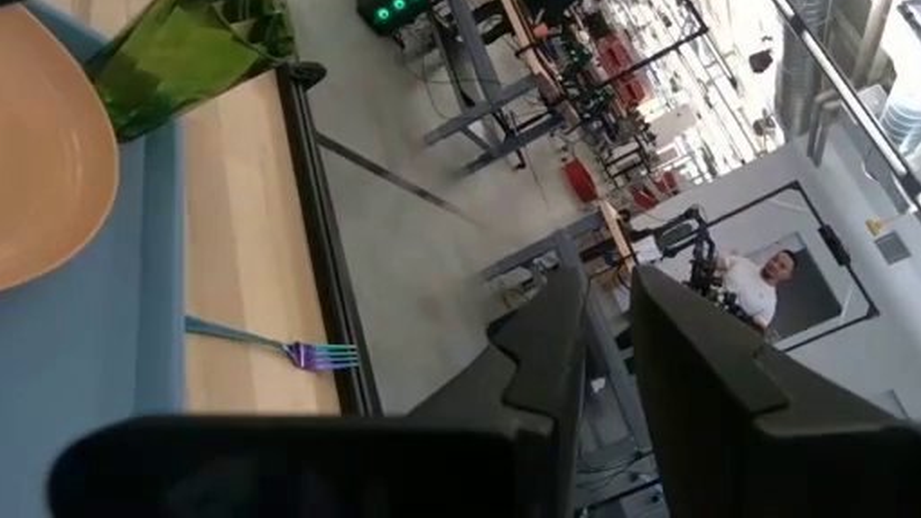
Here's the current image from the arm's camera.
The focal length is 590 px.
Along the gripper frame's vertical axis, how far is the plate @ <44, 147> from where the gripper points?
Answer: 0.052 m down
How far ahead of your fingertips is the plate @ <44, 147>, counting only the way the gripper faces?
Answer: 0.277 m
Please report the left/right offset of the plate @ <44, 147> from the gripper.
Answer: 0.348 m left
